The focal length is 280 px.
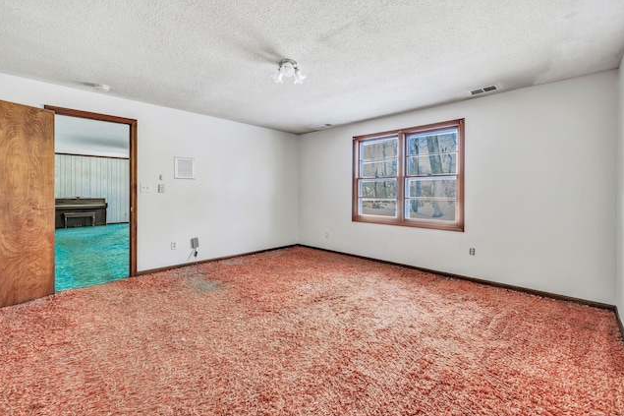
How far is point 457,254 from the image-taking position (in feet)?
12.8

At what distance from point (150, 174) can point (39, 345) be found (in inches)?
99.0

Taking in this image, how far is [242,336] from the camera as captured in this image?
2261 mm

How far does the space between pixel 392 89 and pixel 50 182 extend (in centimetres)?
412

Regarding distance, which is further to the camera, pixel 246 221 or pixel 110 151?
pixel 110 151

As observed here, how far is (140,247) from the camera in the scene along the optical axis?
3.96m

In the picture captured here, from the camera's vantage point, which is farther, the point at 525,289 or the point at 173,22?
the point at 525,289

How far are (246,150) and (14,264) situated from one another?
3435mm

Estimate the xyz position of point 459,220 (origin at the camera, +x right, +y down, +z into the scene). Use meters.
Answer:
(2.06, 0.18, 3.90)

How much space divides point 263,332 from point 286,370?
0.56 meters

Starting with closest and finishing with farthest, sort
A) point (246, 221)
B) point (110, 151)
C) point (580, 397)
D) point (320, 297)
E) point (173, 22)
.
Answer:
point (580, 397), point (173, 22), point (320, 297), point (246, 221), point (110, 151)

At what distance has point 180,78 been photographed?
3084mm

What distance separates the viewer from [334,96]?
3679mm

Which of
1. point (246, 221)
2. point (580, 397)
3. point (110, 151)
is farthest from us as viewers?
point (110, 151)

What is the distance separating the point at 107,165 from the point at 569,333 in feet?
42.0

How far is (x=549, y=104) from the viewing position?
3159 millimetres

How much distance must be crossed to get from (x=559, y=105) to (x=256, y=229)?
4789 millimetres

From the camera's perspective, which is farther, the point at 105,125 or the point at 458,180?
the point at 105,125

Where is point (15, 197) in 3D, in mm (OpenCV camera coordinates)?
(-3082, -113, 2882)

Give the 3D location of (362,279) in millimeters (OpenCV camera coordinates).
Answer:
(688, 986, 3830)

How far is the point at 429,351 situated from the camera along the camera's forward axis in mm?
2057

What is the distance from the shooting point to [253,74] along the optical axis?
9.69ft

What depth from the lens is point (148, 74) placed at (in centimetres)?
298
